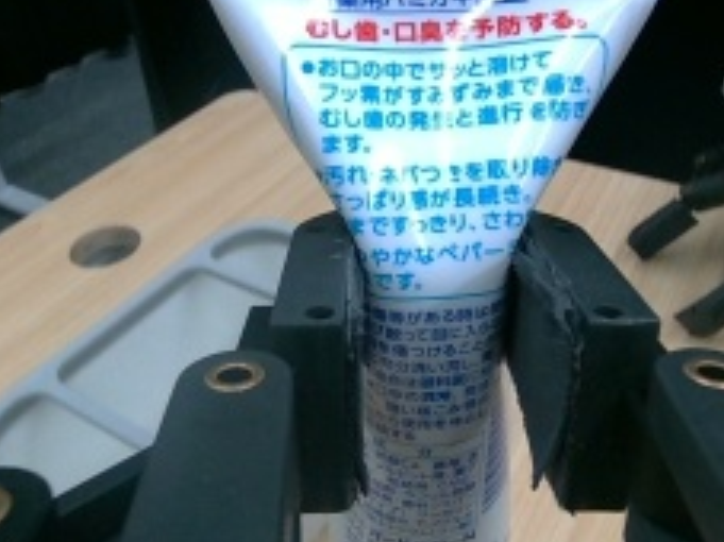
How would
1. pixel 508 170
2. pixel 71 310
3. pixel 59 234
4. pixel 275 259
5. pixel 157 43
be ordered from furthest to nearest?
pixel 157 43, pixel 59 234, pixel 71 310, pixel 275 259, pixel 508 170

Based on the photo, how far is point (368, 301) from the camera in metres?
0.10

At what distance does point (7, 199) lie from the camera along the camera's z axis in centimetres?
176.7

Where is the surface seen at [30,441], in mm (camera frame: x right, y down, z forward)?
(-114, 59, 239)

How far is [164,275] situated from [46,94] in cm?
235.4

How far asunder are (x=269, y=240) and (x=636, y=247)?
0.813 ft

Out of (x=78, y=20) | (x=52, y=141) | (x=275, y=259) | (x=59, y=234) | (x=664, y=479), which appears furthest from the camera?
(x=78, y=20)

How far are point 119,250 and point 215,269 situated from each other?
9.29 inches

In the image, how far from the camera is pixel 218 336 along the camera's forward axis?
0.29 meters

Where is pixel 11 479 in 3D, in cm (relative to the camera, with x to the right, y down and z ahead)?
(-3.2, 1.9, 6.4)

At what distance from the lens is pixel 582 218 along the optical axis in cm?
48.4

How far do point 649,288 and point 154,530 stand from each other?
0.41m

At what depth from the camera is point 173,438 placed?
66 mm

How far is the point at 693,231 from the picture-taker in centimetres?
46.3

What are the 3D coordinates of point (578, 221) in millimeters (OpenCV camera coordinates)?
(153, -35, 482)

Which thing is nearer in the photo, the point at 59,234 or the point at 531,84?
the point at 531,84

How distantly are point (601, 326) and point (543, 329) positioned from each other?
0.040 ft

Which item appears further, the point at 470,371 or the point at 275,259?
the point at 275,259

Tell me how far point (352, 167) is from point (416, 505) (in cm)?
5.9

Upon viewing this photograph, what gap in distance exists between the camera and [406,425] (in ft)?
0.36

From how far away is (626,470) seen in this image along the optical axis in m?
0.08

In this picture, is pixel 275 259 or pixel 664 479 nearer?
pixel 664 479

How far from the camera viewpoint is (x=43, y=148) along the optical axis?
203.6 centimetres
